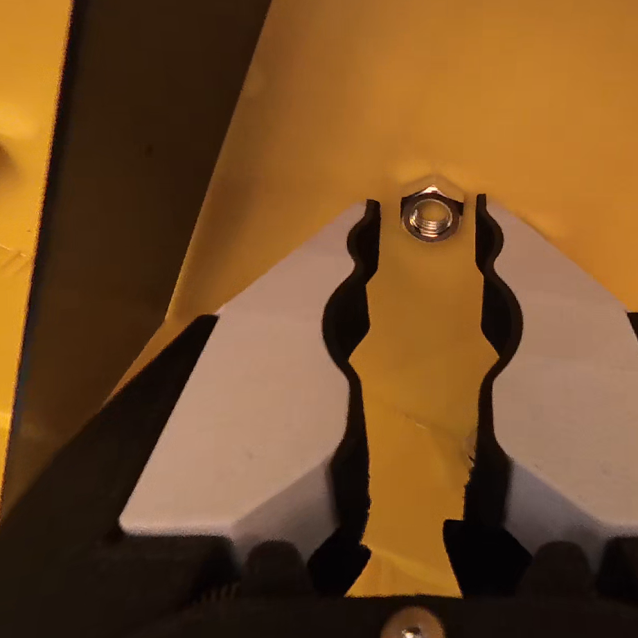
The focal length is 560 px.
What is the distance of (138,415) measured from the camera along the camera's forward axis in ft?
0.281

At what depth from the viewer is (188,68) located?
0.337ft

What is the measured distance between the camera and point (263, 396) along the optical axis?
8.5cm

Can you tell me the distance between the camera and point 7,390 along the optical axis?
0.177 m

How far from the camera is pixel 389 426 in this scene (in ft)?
0.671

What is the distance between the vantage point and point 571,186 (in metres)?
0.135

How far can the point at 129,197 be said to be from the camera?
0.362 ft

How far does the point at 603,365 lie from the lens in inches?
3.07

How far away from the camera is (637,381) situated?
0.246 feet

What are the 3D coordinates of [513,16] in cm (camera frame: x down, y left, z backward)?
(-6.9, -4.5, -11.4)
